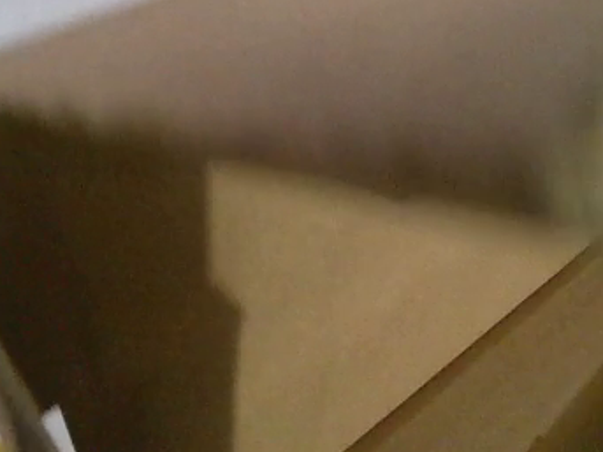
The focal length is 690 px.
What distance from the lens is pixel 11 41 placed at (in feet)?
1.001

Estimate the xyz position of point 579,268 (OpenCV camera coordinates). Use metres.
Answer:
(0.099, 0.015, 0.251)

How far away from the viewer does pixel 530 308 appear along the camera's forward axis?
23.7 cm

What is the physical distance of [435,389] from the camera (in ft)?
0.700

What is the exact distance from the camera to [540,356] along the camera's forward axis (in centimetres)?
22.5

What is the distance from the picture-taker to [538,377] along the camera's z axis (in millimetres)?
220

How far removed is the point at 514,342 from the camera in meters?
0.228

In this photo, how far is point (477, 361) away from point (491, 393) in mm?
11

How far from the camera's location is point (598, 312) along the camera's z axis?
0.239 m

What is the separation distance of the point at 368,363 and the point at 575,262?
11.3cm

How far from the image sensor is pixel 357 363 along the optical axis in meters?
0.174

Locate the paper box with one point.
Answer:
(375, 324)

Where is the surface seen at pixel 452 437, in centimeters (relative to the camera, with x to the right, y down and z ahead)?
(4.4, 6.1, 20.4)
